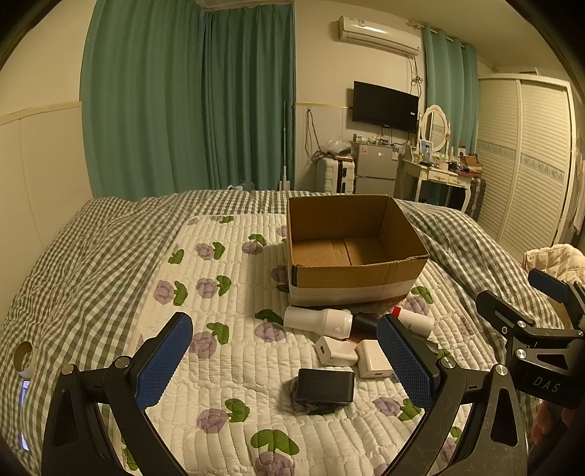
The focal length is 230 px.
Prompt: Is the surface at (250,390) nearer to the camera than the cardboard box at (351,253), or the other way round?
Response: The surface at (250,390) is closer.

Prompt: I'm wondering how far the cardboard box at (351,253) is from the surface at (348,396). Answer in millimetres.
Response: roughly 308 millimetres

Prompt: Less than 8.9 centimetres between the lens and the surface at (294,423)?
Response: no

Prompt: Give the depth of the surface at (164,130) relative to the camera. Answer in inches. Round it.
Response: The camera is 48 inches from the surface at (164,130).

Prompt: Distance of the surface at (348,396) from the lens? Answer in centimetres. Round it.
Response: It's about 20 centimetres away.

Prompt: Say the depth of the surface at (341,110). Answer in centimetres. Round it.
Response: 186 centimetres or so.

